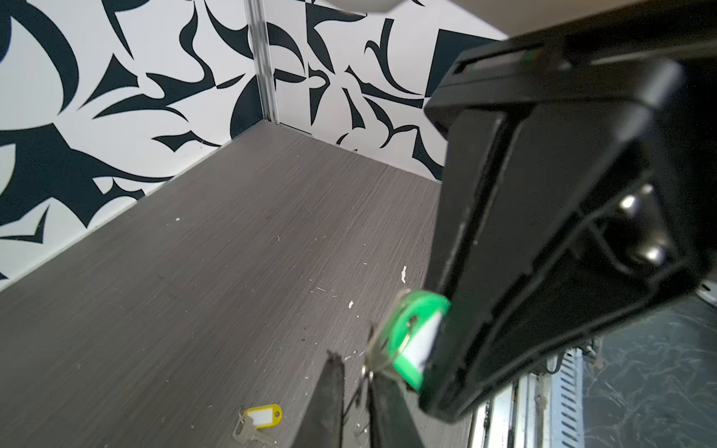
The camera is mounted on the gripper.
Input: Check whether the distance from the camera to the green tag at 416,342 is below 2 inches.
Output: nope
Input: Check whether the distance from the camera to the surface at 637,347 is below 40 inches.
Output: yep
Input: Check whether the distance from the camera to the surface at 333,286 is below 49 inches.
Output: yep
